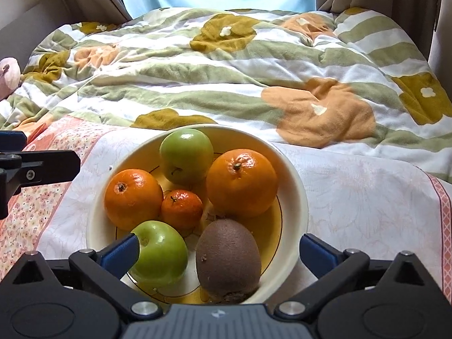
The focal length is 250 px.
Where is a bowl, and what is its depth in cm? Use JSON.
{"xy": [278, 229], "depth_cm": 20.9}
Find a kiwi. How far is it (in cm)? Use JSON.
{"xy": [227, 257], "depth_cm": 16.8}
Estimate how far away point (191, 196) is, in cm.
21.5
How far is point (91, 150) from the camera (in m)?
0.328
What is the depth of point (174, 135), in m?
0.232
